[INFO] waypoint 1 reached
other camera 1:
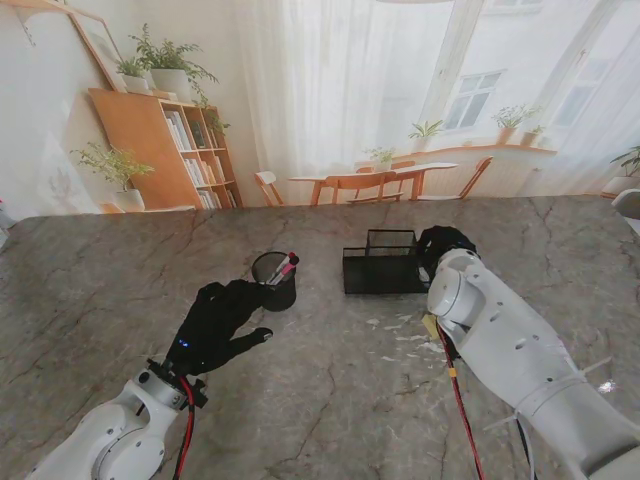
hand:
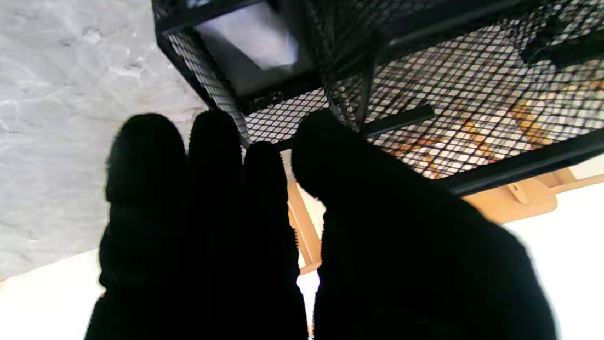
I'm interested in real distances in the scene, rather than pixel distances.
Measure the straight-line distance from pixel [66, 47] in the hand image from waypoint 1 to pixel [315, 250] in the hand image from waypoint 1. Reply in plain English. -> Roughly 29.4 cm.
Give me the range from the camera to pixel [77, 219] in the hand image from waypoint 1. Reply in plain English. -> I'd estimate 28.7 cm.
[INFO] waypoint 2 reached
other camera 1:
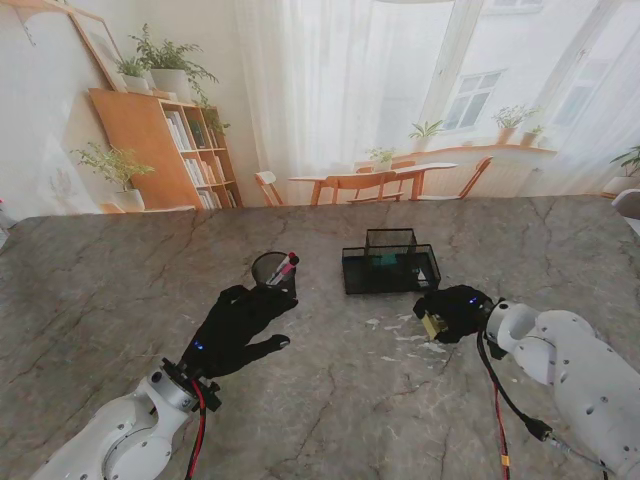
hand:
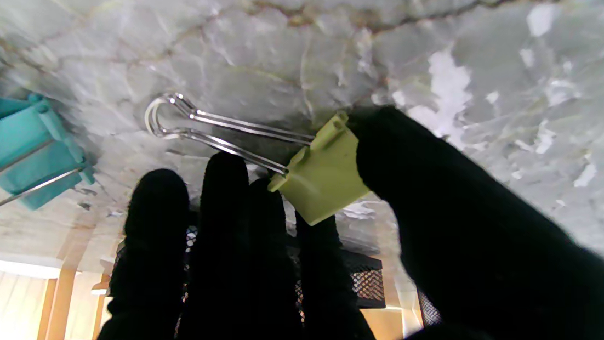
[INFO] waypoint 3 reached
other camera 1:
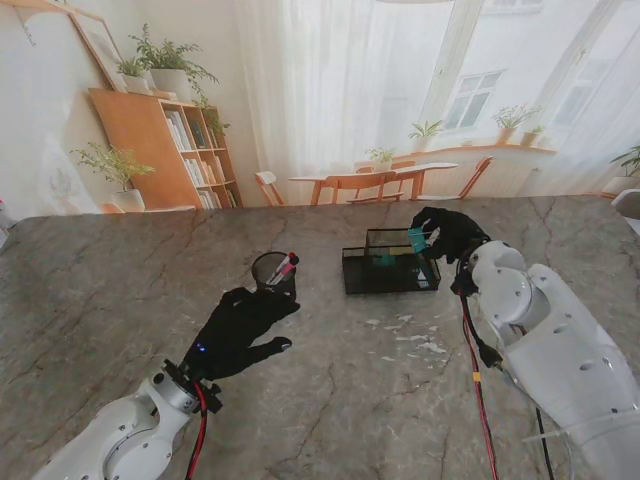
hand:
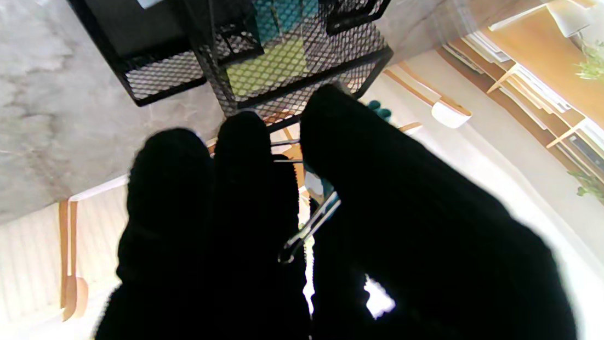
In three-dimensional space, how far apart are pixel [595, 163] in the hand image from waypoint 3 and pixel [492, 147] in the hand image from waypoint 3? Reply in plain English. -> It comes to 14.2 cm.
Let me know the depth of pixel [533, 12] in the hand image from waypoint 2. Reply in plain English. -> About 7.1 cm from the camera.
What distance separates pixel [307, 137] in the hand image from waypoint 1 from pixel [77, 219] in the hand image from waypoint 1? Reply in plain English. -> It's about 31.5 cm.
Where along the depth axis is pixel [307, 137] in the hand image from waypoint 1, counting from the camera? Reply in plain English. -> The depth is 8.3 cm.
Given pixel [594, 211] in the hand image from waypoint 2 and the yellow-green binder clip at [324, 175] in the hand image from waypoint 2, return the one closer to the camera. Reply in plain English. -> The yellow-green binder clip at [324, 175] in the hand image from waypoint 2 is closer.
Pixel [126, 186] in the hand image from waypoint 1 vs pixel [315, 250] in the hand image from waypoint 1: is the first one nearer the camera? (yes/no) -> Yes.
